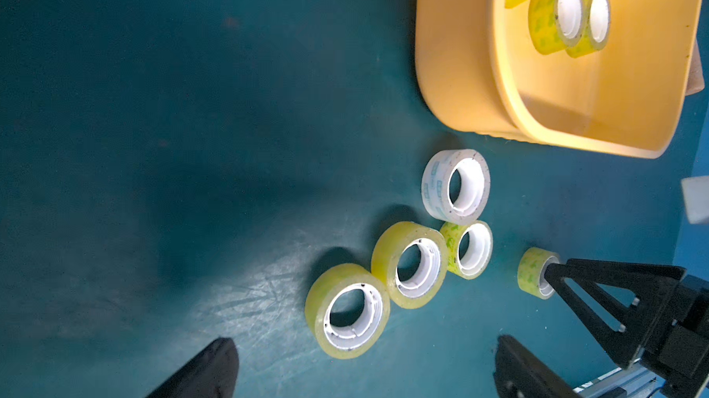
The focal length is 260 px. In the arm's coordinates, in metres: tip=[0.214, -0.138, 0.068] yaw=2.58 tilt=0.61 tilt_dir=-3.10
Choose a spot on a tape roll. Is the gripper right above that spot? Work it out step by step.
Tape roll: at (345, 342)
Where the gripper would land: (320, 281)
Offset right in the image ≈ 0.010 m
Offset up in the image ≈ -0.034 m
Image right, in the arm's axes = (cos(yaw), sin(yaw)) = (cos(2.58), sin(2.58)) = (-0.846, 0.533)
Image up, in the arm's axes = (-sin(yaw), cos(yaw)) = (-0.533, -0.846)
Move = offset right × image right + offset up × image up = 0.010 × (-0.846, 0.533) + (-0.034) × (-0.533, -0.846) = (0.010, 0.034) m
New position = tip + move = (0.214, -0.138) + (0.010, 0.034) = (0.224, -0.104) m
Distance to move = √(0.010² + 0.034²) = 0.035 m
Lined up (within 0.02 m)? 0.035 ≥ 0.02, so no
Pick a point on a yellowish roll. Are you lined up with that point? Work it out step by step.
Yellowish roll: at (536, 259)
Where the gripper would land: (320, 281)
Offset right in the image ≈ 0.199 m
Offset up in the image ≈ -0.029 m, ignoring height (the point only appears above the landing spot because of the viewpoint)
Image right, in the arm's axes = (cos(yaw), sin(yaw)) = (cos(2.58), sin(2.58)) = (-0.846, 0.533)
Image up, in the arm's axes = (-sin(yaw), cos(yaw)) = (-0.533, -0.846)
Move = offset right × image right + offset up × image up = 0.199 × (-0.846, 0.533) + (-0.029) × (-0.533, -0.846) = (-0.153, 0.131) m
New position = tip + move = (0.214, -0.138) + (-0.153, 0.131) = (0.061, -0.007) m
Distance to move = √((-0.153)² + 0.131²) = 0.201 m
Lined up (within 0.02 m)? 0.201 ≥ 0.02, so no
